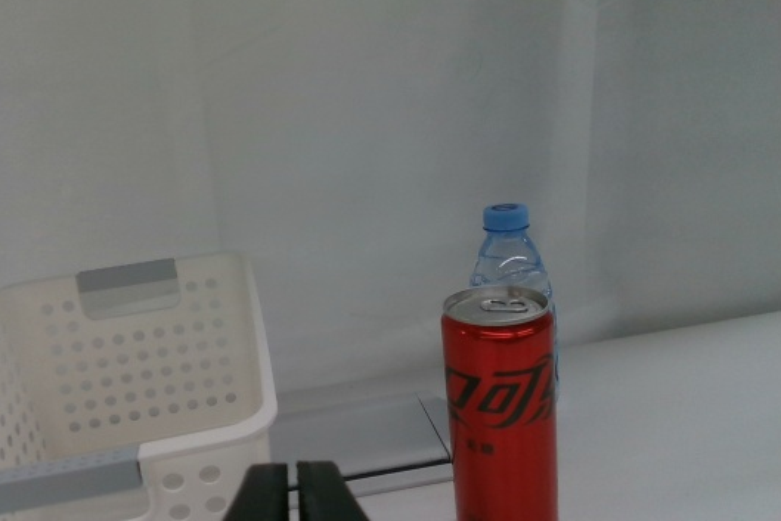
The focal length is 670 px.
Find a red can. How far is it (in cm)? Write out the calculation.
Location: (521, 468)
Edge pixels: (449, 406), (554, 402)
Apparent size = √((554 − 449)² + (406 − 402)²) = 105 px
True size ≈ 4.9 cm
Depth = focal length × true size / apparent size = 670 × 4.9 / 105 = 31.3 cm
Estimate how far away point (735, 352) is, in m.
0.522
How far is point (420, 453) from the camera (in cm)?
46.3
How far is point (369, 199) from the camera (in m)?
0.545
